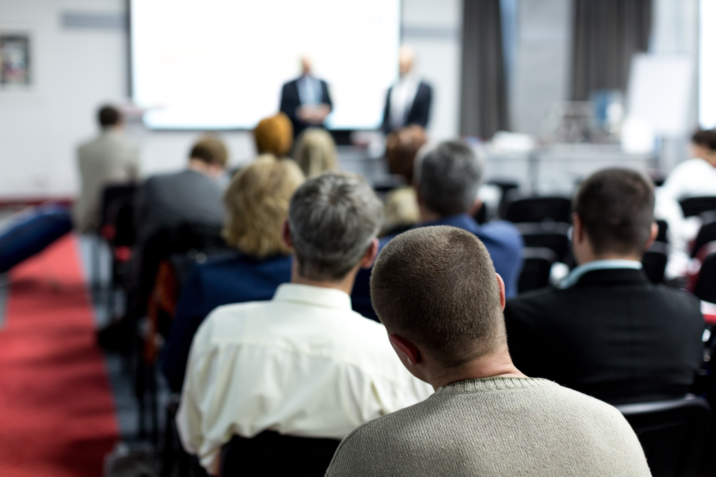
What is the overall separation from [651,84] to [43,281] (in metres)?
7.13

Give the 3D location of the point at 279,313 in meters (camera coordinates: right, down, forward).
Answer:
(-0.17, 0.16, 1.49)

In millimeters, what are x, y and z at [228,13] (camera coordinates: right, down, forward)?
(-1570, -2720, 8336)

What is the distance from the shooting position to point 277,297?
155cm

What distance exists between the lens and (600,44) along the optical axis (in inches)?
405

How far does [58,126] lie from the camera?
8.29 metres

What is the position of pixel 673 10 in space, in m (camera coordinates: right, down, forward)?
(4.45, -3.22, 9.72)

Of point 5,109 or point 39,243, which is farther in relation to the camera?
point 5,109

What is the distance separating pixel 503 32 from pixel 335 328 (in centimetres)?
934

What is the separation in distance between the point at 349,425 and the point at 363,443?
0.66 meters

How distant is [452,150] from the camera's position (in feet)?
8.47

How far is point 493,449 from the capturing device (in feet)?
2.39

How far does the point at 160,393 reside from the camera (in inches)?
136

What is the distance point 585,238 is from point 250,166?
3.36 ft

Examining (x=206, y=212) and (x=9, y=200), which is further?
(x=9, y=200)

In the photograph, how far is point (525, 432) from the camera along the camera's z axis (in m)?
0.74

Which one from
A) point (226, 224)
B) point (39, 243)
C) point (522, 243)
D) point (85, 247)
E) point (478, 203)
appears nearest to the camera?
point (226, 224)

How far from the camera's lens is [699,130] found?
4938 mm

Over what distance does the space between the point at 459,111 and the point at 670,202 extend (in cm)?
611

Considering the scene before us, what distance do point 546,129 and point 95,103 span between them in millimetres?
6168

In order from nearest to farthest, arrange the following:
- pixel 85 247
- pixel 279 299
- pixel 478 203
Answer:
pixel 279 299, pixel 478 203, pixel 85 247

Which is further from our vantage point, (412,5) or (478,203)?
(412,5)

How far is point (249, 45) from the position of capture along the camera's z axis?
848 centimetres
